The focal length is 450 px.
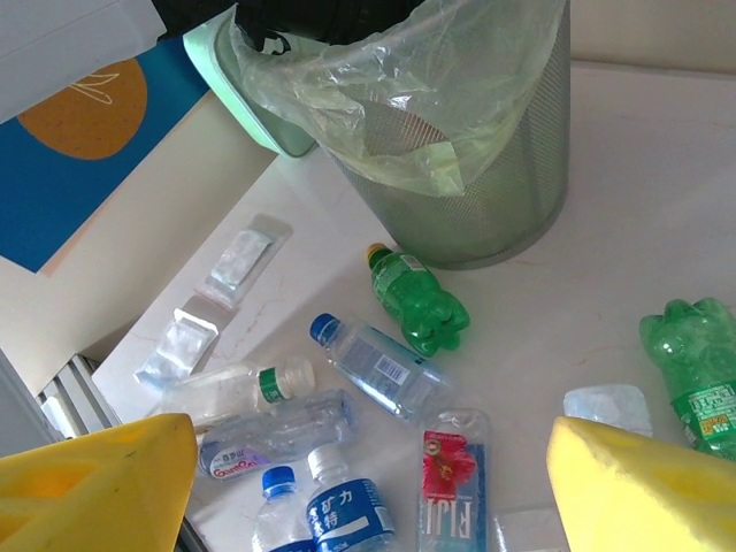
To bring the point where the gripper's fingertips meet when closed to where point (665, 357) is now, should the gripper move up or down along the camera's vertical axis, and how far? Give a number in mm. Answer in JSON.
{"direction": "down", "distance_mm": 27}

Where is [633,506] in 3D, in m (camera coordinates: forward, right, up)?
(0.066, 0.039, -0.034)

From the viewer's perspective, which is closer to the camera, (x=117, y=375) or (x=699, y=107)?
(x=699, y=107)

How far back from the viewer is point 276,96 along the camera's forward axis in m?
0.306

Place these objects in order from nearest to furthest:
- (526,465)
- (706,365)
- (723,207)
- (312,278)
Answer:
1. (706,365)
2. (526,465)
3. (723,207)
4. (312,278)

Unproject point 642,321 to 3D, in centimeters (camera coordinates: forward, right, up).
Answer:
(35.5, 21.9, -3.6)

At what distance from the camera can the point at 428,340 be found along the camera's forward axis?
411 mm

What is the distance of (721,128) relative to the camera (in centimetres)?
45.2

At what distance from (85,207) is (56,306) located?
0.153m

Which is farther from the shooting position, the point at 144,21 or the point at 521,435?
the point at 521,435

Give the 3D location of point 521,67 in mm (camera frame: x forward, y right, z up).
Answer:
(288, 100, 134)

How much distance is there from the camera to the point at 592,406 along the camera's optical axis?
12.50 inches

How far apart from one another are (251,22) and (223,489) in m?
0.437

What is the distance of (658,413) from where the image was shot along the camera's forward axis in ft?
1.154

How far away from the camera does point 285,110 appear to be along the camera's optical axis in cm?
32.0

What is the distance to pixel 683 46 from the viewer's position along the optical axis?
0.507 meters

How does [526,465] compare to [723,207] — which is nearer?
[526,465]

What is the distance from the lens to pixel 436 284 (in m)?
0.436

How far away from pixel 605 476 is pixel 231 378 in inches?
17.52

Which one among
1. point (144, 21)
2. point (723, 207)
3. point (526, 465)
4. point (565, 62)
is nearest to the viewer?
point (144, 21)

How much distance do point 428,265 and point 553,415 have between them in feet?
0.669

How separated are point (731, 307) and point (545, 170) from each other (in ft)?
0.618

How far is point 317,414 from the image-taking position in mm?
419

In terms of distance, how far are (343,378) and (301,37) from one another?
0.322 meters

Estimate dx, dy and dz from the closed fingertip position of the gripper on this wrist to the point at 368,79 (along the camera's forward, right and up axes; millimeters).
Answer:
(169, 0, 148)

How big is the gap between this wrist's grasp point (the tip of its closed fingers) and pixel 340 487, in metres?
0.305

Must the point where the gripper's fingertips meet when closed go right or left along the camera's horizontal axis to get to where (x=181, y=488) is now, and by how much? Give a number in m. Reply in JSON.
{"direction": "left", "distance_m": 0.038}
